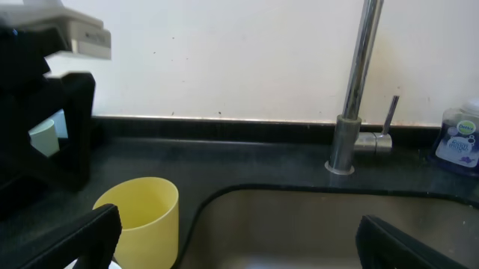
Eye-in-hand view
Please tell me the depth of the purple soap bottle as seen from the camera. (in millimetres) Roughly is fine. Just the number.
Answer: 412
